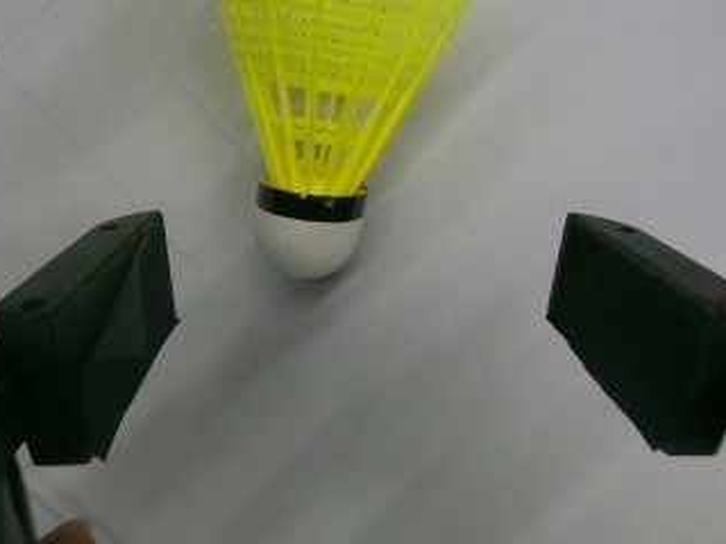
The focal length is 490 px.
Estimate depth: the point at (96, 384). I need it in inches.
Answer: 2.8 in
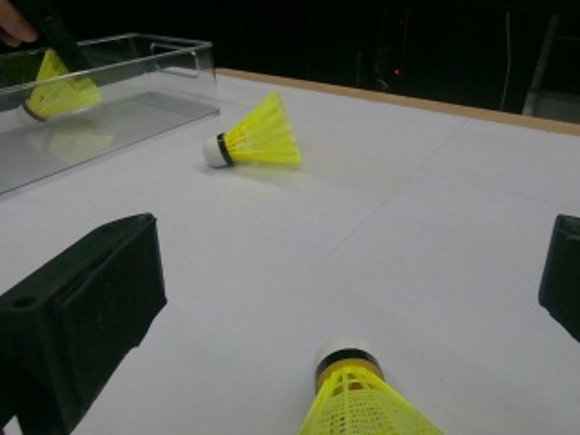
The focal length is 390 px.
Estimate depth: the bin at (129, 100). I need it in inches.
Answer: 14.8 in
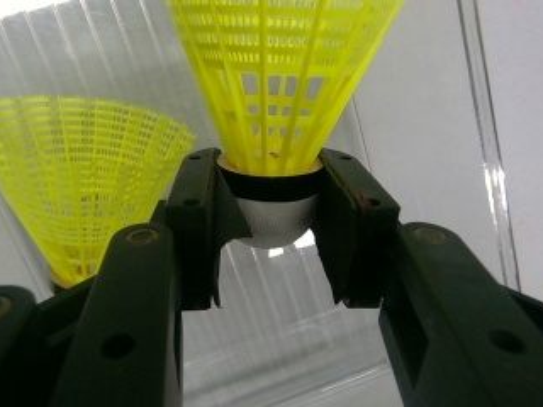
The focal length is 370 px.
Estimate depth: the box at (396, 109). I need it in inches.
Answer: 6.5 in
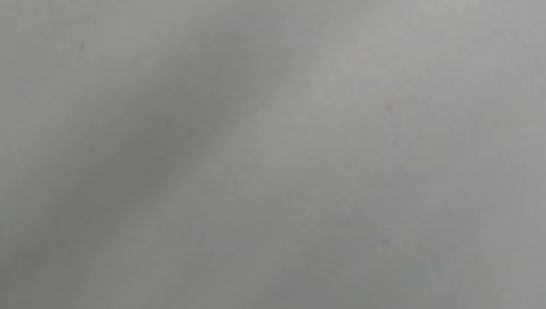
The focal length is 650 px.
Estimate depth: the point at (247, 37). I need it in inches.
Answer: 6.2 in
